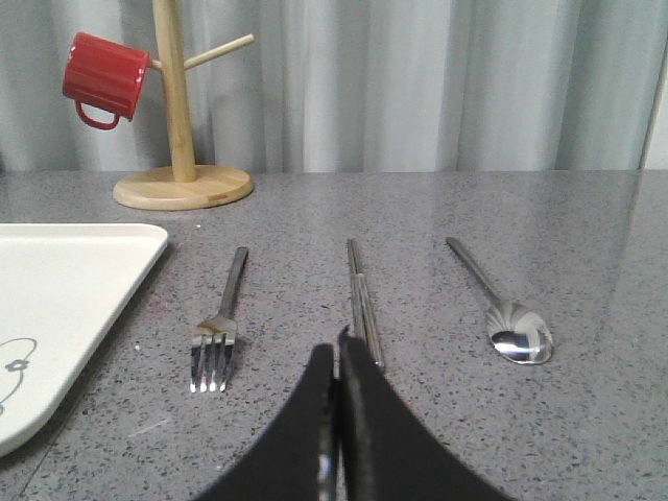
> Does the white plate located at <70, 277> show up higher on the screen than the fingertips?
yes
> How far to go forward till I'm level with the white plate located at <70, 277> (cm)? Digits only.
24.7
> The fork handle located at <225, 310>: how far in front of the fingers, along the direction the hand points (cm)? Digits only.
20.0
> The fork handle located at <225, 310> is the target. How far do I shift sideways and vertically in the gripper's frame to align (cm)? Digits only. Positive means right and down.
-7.3, 9.1
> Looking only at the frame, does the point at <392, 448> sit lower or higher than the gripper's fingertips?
lower
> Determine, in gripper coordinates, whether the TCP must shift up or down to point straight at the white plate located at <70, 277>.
down
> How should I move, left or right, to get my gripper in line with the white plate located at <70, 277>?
left
